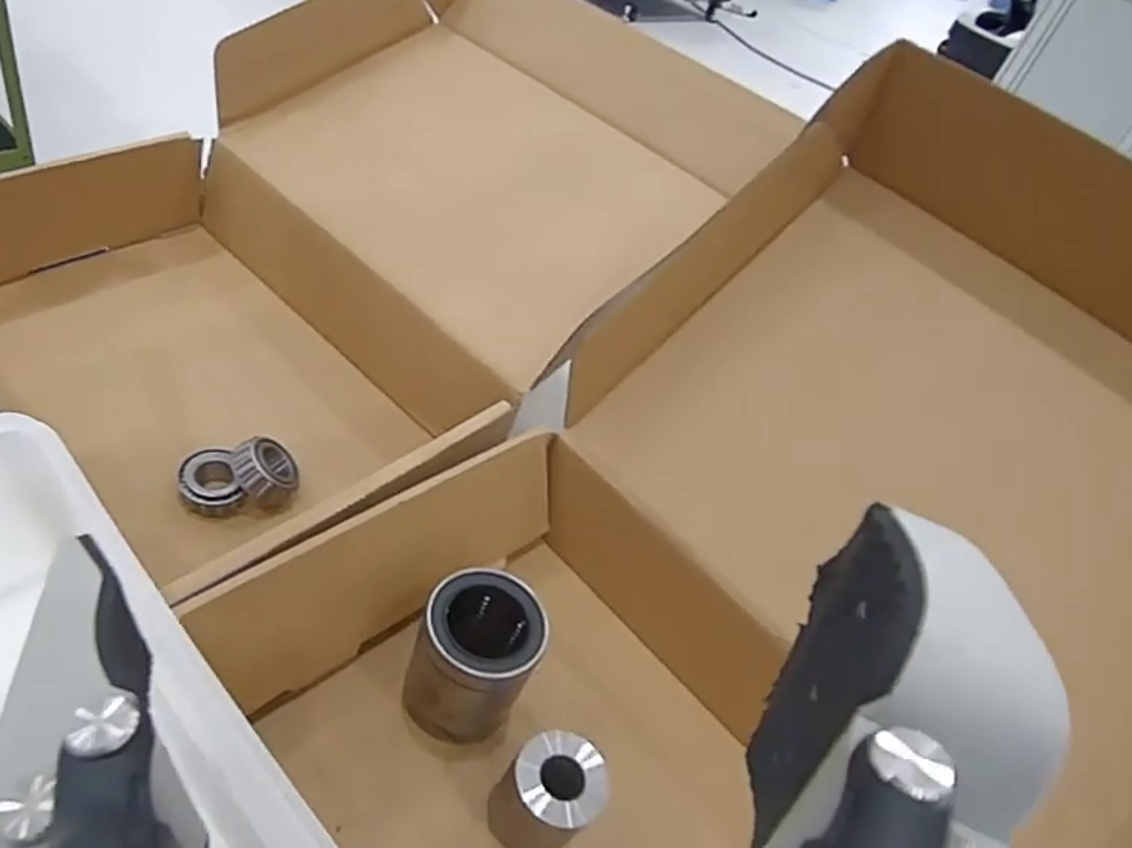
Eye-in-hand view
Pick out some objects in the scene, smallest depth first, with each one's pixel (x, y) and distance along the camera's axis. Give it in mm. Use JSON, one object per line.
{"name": "metal cylinder", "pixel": [482, 632], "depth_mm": 318}
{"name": "metal ball bearing", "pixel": [263, 468], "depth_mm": 374}
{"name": "metal ball bearing", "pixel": [207, 483], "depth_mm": 391}

